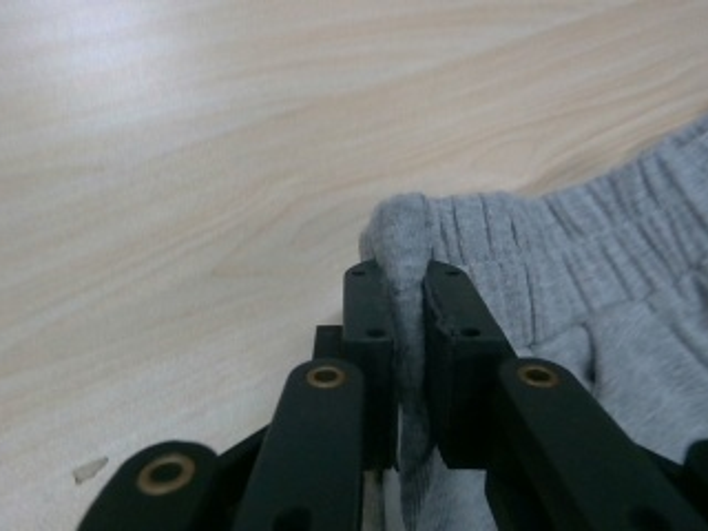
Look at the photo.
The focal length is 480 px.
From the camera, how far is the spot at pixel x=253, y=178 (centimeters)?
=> 16.8 cm
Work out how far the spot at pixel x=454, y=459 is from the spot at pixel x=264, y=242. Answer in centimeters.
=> 10.1 cm
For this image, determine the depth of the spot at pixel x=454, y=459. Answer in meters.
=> 0.078 m
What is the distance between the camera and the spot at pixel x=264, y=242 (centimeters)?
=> 15.9 cm
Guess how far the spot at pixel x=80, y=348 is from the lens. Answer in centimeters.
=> 13.9 cm
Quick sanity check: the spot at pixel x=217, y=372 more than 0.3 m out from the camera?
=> no
